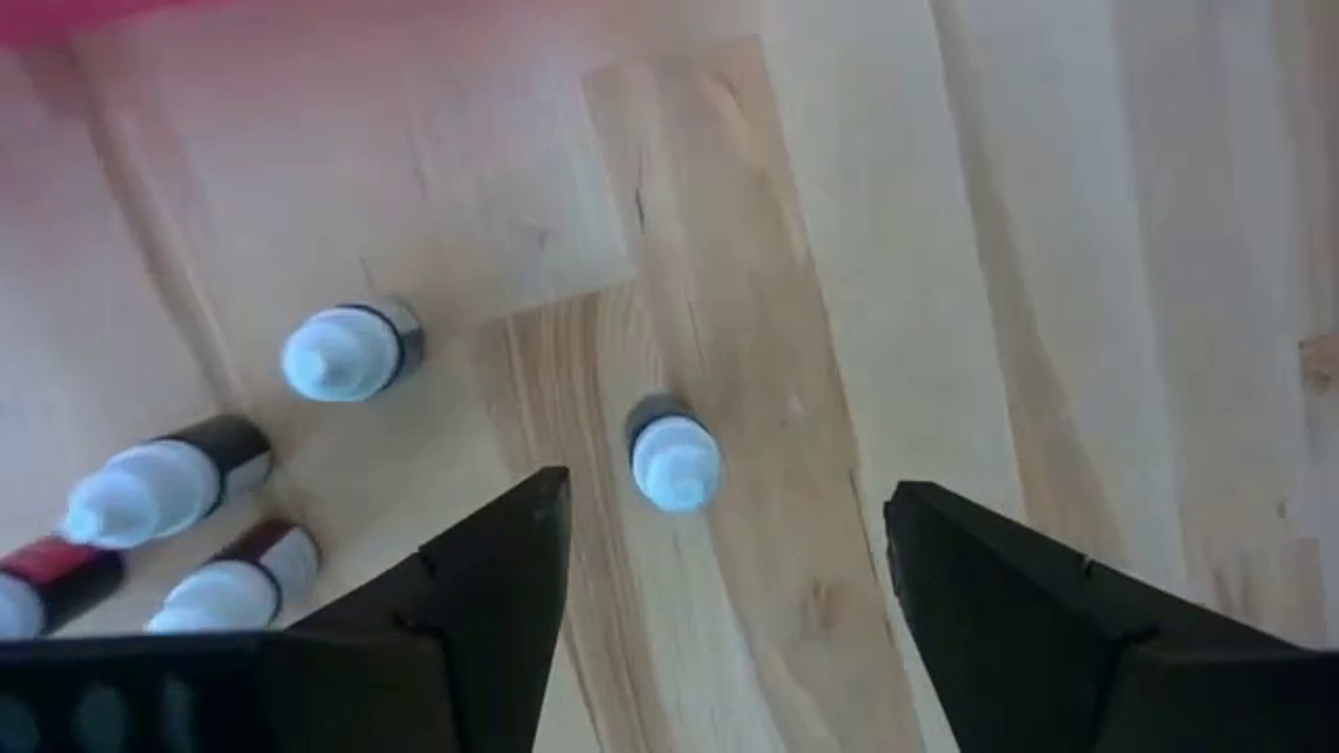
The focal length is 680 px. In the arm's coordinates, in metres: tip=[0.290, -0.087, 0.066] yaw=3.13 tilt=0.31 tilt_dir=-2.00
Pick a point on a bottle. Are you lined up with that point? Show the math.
Bottle: pixel (174, 477)
Going straight down, the gripper lands at: (716, 477)
Offset right in the picture ≈ -0.099 m
Offset up in the picture ≈ 0.001 m
Picture right, in the arm's axes = (cos(yaw), sin(yaw)) = (cos(3.13), sin(3.13)) = (-1.000, 0.012)
Picture up, in the arm's axes = (-sin(yaw), cos(yaw)) = (-0.012, -1.000)
Move = offset right × picture right + offset up × picture up = -0.099 × (-1.000, 0.012) + 0.001 × (-0.012, -1.000) = (0.099, -0.002) m
New position = tip + move = (0.290, -0.087) + (0.099, -0.002) = (0.389, -0.089) m
Length of the move = √(0.099² + (-0.002)²) = 0.099 m
Lined up (within 0.02 m)? 0.099 ≥ 0.02, so no
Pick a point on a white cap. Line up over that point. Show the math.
White cap: pixel (676, 452)
Going straight down, the gripper lands at: (716, 477)
Offset right in the picture ≈ -0.007 m
Offset up in the picture ≈ 0.005 m
Picture right, in the arm's axes = (cos(yaw), sin(yaw)) = (cos(3.13), sin(3.13)) = (-1.000, 0.012)
Picture up, in the arm's axes = (-sin(yaw), cos(yaw)) = (-0.012, -1.000)
Move = offset right × picture right + offset up × picture up = -0.007 × (-1.000, 0.012) + 0.005 × (-0.012, -1.000) = (0.007, -0.005) m
New position = tip + move = (0.290, -0.087) + (0.007, -0.005) = (0.297, -0.092) m
Length of the move = √(0.007² + (-0.005)²) = 0.009 m
Already lined up (within 0.02 m)? 0.009 < 0.02, so yes
